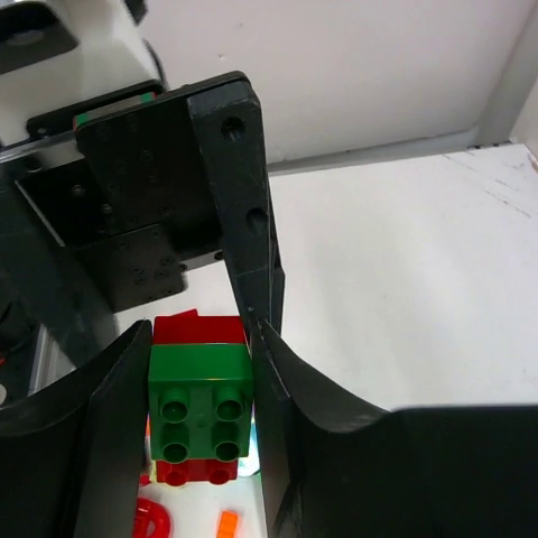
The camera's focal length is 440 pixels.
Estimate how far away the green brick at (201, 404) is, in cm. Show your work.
Real size ≈ 3.5 cm
Endpoints: (201, 344), (201, 457)
Apparent size = 457 − 344 = 113 px
Depth = focal length × real size / apparent size = 440 × 3.5 / 113 = 13.6 cm
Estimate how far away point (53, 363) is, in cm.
56.5
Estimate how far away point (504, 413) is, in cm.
3.4
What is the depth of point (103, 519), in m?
0.081
